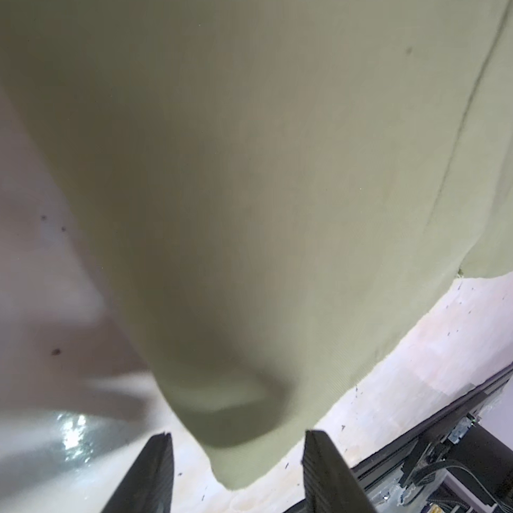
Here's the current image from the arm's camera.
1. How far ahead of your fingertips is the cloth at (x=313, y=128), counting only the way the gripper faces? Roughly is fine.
8 mm
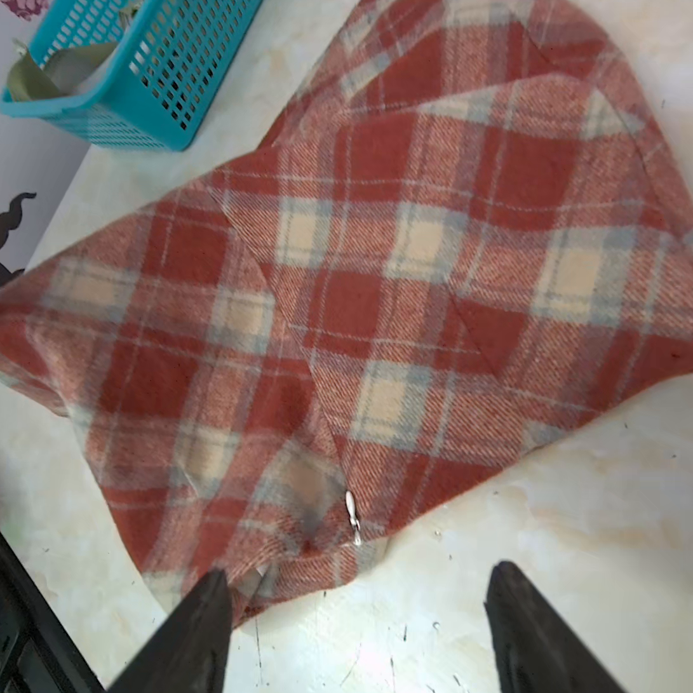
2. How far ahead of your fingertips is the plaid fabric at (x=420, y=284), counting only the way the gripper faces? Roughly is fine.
181 mm
